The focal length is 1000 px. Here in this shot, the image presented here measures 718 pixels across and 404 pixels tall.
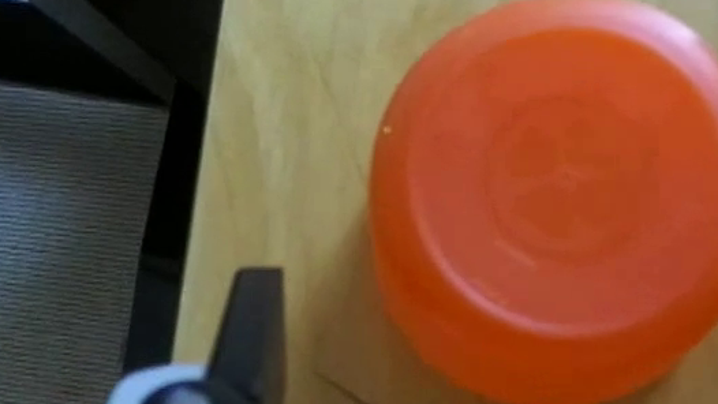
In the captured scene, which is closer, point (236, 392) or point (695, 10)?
point (236, 392)

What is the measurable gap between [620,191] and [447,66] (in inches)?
1.19

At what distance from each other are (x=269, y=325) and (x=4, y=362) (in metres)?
0.99

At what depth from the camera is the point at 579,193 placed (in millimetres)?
137

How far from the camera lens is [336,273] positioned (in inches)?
8.98

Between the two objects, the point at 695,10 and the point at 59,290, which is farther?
the point at 59,290

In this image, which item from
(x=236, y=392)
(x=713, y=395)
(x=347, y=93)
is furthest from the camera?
(x=347, y=93)

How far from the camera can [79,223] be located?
105.4cm

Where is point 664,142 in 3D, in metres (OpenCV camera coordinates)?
(0.042, -0.008, 0.137)

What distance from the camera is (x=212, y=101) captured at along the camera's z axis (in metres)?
0.24

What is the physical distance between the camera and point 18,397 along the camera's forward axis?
104.5cm

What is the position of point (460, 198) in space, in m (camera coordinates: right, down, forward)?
(0.014, 0.000, 0.140)

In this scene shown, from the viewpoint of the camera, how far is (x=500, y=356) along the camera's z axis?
0.14 meters

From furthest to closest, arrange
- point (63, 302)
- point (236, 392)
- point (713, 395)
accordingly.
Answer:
point (63, 302), point (713, 395), point (236, 392)

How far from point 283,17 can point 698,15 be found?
9.5cm

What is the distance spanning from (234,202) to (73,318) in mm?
862

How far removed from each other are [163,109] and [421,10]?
2.746 ft

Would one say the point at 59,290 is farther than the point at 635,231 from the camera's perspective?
Yes

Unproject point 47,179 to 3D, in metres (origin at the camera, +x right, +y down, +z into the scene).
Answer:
(-0.331, -0.024, 1.066)

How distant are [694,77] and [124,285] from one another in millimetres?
951

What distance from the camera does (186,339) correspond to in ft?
0.76

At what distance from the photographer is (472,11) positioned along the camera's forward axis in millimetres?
232

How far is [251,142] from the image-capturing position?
235mm
